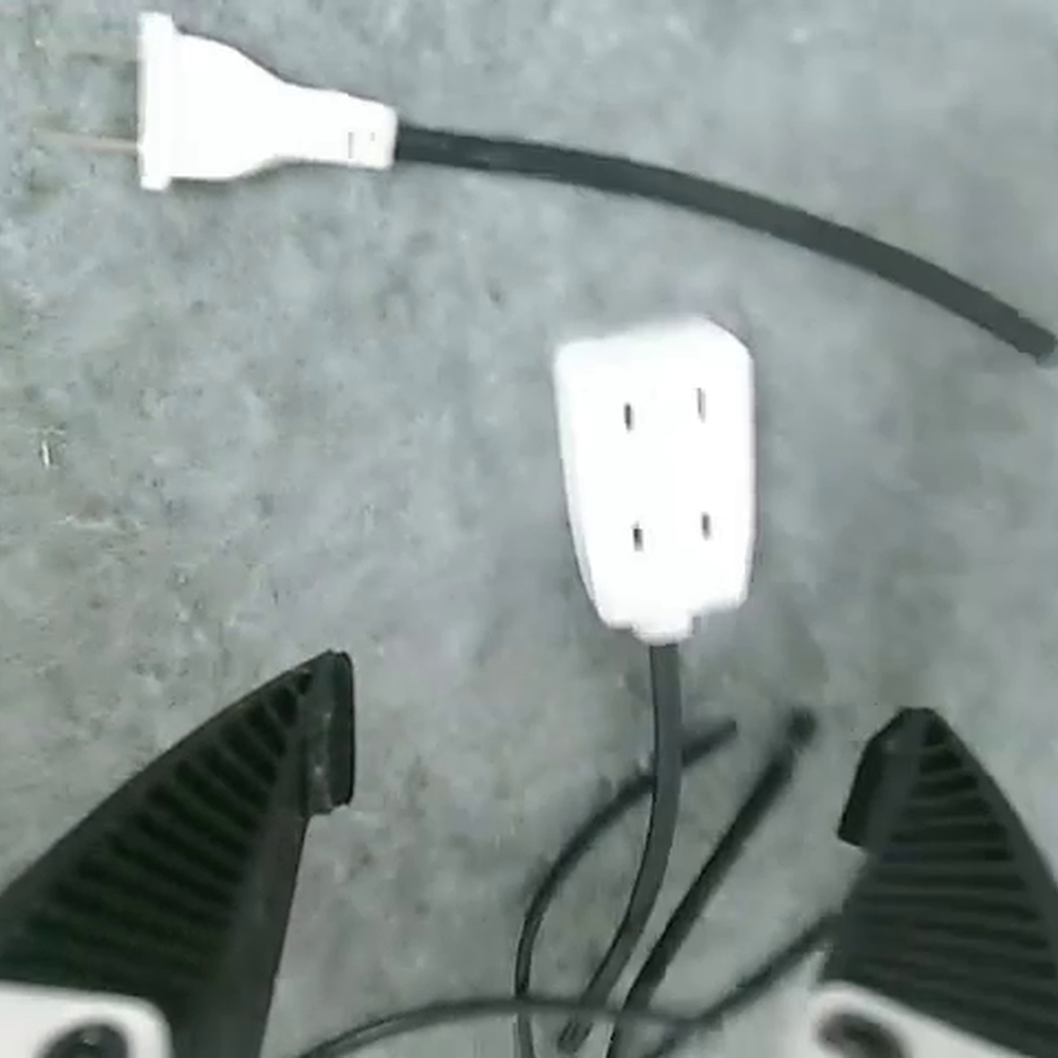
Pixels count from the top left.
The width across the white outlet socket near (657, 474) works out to 1.4 inches.
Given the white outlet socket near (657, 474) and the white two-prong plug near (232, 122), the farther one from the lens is the white outlet socket.
